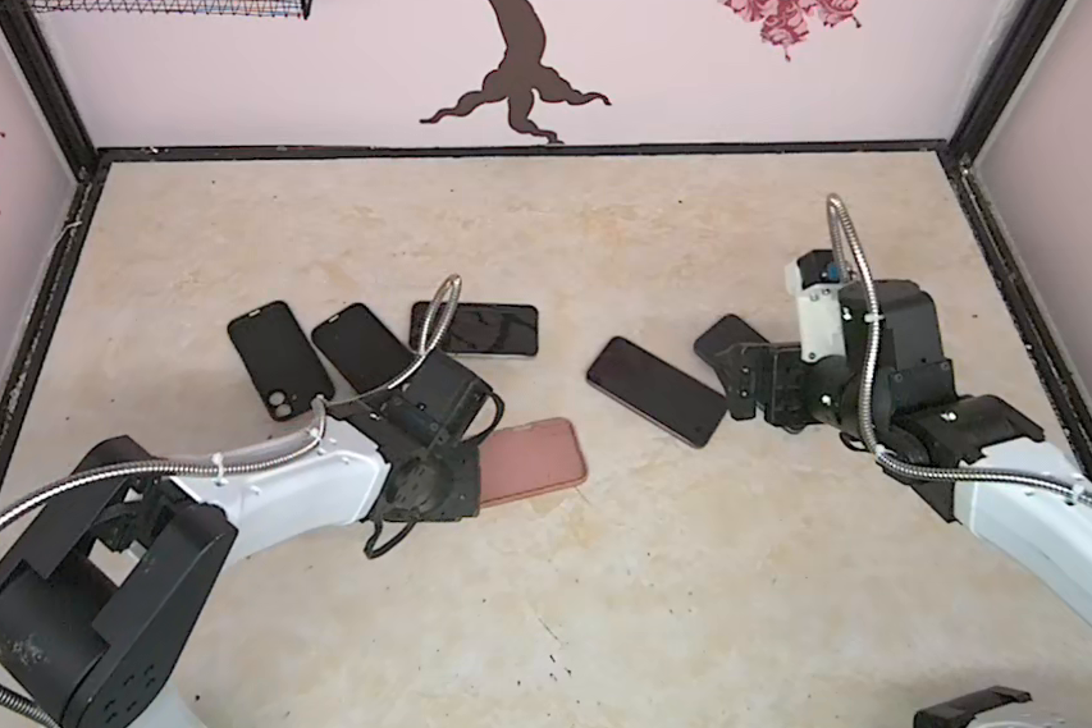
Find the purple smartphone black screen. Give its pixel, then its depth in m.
(662, 389), 1.017 m
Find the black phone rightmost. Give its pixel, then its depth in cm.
(727, 333), 105.3 cm
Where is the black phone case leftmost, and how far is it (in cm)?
(273, 351), 103.5 cm
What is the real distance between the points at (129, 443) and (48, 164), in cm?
81.2
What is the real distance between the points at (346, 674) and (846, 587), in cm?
47.2
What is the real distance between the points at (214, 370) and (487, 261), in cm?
33.8
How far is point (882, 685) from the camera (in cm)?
82.0
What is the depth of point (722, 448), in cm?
96.6
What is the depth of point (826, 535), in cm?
91.4
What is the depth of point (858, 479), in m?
0.935
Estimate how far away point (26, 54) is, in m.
1.099
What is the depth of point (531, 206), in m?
1.189
